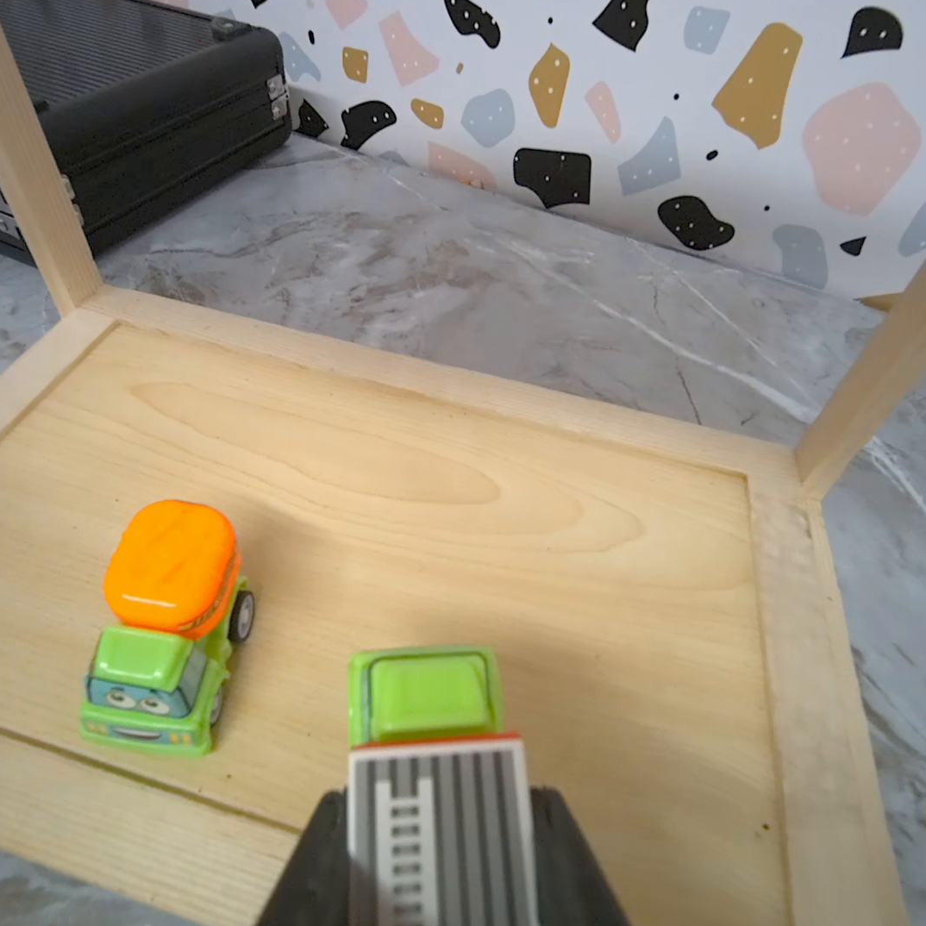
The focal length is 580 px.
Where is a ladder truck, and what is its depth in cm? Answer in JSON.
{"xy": [423, 693], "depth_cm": 9.4}
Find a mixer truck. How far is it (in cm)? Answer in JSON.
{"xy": [165, 623], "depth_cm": 12.7}
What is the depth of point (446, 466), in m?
0.202
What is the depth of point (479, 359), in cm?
27.5
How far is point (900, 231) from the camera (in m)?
0.335
